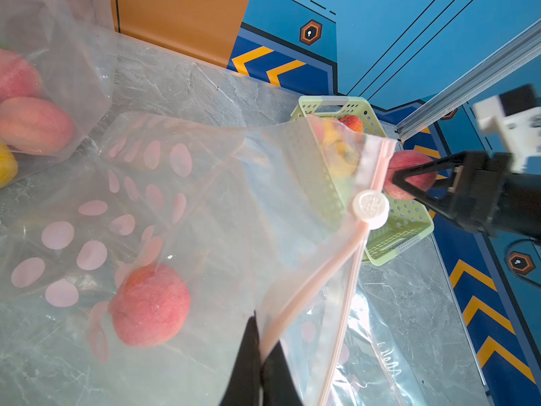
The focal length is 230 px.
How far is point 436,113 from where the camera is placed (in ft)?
2.201

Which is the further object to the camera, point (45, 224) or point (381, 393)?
point (381, 393)

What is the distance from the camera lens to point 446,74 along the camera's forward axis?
59.6 cm

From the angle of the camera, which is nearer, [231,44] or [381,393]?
[381,393]

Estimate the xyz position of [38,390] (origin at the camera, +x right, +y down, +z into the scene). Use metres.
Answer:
(-0.219, 0.166, 0.209)

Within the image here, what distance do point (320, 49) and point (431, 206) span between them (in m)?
0.393

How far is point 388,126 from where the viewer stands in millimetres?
730

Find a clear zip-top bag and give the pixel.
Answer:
(225, 211)

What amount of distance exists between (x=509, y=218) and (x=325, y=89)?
0.470 m

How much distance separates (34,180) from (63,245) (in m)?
0.083

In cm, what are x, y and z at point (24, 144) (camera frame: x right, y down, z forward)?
(-26.4, -5.9, 23.3)

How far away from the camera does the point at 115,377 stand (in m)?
0.237

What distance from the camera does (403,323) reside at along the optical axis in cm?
44.8

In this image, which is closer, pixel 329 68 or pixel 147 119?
pixel 147 119

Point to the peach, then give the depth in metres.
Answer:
(408, 164), 0.302 metres

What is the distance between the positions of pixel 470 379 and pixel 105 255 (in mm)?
694

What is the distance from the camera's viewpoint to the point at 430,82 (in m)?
0.608

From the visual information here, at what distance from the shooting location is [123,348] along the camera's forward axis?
24.7 cm

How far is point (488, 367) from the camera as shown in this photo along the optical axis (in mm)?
553
